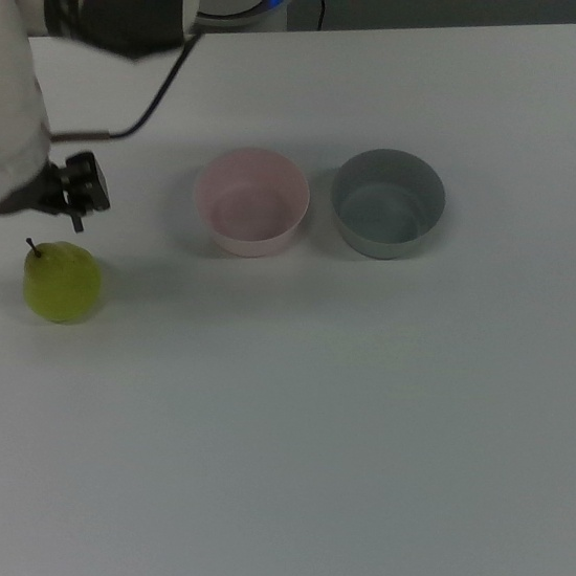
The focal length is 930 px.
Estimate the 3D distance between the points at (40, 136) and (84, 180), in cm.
10.4
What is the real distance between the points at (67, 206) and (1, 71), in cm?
24.5
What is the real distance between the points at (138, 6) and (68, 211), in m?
0.255
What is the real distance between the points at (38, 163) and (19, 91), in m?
0.096
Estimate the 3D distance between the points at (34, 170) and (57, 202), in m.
0.116
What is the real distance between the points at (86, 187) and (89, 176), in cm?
1.0
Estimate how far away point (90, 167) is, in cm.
73.3
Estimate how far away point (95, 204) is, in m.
0.771
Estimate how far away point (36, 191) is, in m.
0.688
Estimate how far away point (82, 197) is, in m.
0.777
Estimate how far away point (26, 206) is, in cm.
69.6
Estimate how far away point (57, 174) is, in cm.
72.8
